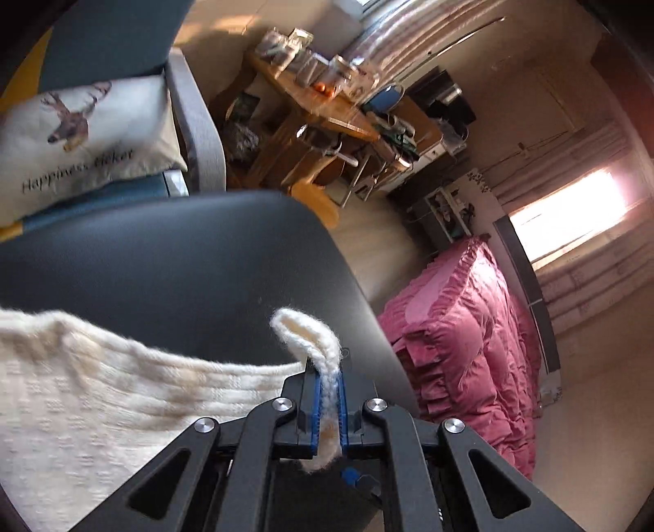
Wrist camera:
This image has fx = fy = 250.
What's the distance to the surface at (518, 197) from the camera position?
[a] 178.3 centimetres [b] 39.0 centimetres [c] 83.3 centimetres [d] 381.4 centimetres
a
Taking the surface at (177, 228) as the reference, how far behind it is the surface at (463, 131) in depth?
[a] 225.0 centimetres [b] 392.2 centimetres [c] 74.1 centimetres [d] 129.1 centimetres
d
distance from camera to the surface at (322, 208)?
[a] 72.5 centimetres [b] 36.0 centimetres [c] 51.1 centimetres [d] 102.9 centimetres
d
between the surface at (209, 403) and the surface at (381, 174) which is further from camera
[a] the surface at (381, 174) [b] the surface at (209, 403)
a
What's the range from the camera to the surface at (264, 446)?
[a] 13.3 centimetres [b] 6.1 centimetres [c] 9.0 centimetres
b
